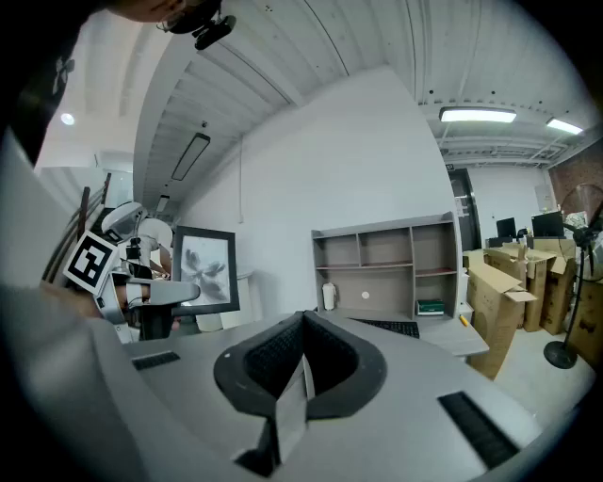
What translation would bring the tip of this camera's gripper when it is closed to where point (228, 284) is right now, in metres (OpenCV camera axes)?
(-0.127, 0.026, 0.124)

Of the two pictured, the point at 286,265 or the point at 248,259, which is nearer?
the point at 286,265

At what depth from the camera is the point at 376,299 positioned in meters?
0.881

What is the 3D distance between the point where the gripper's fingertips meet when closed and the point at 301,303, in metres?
1.195

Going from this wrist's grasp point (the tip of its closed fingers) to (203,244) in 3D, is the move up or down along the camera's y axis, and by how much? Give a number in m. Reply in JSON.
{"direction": "up", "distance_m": 0.046}

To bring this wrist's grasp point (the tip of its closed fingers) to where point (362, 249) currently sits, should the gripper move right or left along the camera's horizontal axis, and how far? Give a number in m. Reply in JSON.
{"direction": "right", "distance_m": 0.407}

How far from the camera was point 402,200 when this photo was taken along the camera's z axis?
802 mm

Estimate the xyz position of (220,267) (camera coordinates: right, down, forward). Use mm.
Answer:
(-151, 49, 233)

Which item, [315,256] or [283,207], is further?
[283,207]

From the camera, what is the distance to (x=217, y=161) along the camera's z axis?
2053 mm

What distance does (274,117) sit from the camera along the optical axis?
1385mm

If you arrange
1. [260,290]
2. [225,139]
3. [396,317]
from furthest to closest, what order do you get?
[225,139], [260,290], [396,317]

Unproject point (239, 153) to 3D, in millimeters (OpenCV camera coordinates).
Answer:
(-884, -1203, 1693)

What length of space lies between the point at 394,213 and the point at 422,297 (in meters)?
0.583

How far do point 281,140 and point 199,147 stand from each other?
3.377ft

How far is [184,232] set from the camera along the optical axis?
211 millimetres

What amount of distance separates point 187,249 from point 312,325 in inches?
9.49

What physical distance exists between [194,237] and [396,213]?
1020 millimetres

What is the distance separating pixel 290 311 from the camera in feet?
4.102

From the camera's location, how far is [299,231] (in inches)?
47.31

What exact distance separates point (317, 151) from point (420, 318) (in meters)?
1.441

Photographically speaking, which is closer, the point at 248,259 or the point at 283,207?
the point at 283,207

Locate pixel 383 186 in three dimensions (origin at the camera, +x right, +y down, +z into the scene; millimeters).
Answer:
(545, -367, 859)

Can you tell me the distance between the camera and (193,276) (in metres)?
0.200

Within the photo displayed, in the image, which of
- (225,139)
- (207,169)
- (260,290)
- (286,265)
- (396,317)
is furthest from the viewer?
(207,169)

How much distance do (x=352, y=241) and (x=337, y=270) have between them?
244 millimetres

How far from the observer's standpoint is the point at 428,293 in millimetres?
700
